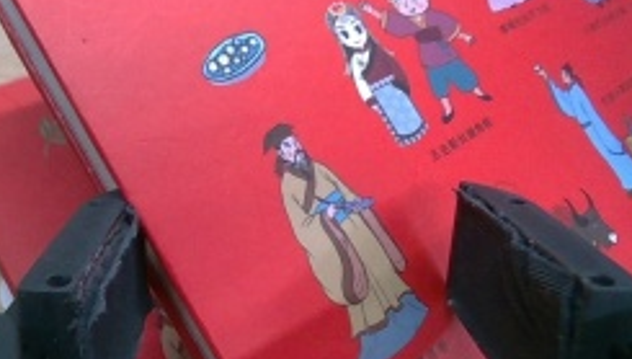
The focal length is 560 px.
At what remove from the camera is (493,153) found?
0.113m

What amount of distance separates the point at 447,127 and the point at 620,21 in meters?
0.080

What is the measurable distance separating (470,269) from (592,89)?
7.3 centimetres

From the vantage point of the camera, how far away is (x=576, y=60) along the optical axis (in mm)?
142

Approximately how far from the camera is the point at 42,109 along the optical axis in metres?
0.163

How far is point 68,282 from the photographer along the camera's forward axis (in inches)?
2.53

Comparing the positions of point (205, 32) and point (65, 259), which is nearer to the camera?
point (65, 259)

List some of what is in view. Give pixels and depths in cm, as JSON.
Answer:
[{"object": "cover", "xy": [416, 40], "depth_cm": 11.4}]

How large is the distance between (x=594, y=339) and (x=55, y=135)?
0.479 ft

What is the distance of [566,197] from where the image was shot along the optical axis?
0.394 feet

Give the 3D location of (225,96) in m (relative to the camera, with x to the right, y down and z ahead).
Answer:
(-0.015, -0.013, 0.091)

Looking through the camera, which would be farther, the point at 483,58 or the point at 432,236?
the point at 483,58

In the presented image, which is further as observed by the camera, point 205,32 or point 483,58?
point 483,58

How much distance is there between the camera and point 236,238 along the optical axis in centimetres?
8.5

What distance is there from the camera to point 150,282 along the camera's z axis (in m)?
0.088

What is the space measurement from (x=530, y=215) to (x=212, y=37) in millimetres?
56

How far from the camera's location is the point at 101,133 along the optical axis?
0.080 metres

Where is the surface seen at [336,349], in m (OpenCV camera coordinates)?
(0.003, 0.026, 0.086)
